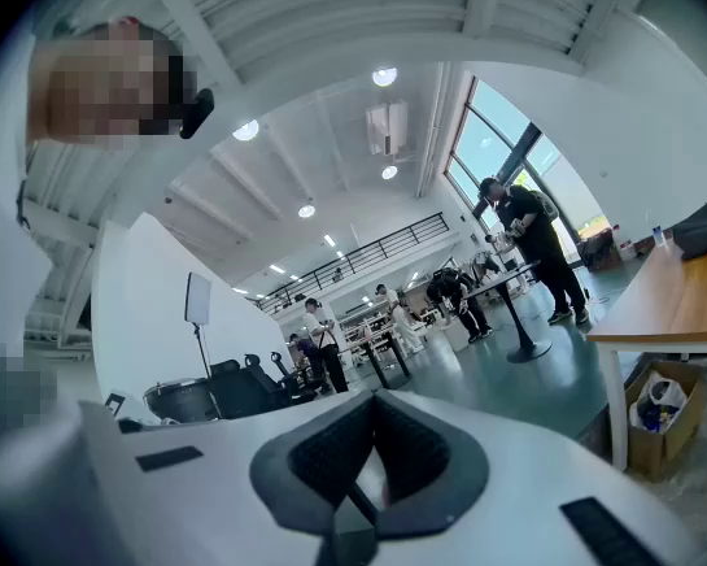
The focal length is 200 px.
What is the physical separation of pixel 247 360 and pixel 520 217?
3383 mm

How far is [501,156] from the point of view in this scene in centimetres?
312.3

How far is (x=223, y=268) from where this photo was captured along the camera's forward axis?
7.322m

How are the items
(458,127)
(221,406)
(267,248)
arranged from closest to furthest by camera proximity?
1. (221,406)
2. (458,127)
3. (267,248)

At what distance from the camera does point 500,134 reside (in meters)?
2.810

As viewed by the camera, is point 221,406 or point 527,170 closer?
point 221,406

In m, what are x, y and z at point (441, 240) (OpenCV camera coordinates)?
(2.915, -1.442, 6.080)

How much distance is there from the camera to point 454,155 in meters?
4.473

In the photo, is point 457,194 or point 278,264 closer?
point 457,194

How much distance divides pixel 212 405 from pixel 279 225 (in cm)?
678.7

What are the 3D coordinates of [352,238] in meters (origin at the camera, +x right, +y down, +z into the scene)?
(-0.058, -1.612, 6.983)

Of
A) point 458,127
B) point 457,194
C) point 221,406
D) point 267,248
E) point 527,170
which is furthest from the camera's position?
point 267,248

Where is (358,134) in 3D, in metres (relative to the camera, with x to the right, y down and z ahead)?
(0.065, -4.155, 4.800)

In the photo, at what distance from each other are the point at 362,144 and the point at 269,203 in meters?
3.513

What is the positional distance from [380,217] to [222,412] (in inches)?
267.91

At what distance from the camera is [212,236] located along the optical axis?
6.203 metres

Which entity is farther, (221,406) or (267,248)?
(267,248)

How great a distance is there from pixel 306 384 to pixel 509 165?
557.1 cm

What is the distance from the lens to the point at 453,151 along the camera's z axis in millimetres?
4478

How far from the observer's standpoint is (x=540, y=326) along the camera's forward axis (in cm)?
163.1

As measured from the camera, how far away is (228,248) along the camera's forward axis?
7.169 metres

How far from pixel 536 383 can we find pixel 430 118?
5.671m

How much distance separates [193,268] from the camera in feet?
9.684
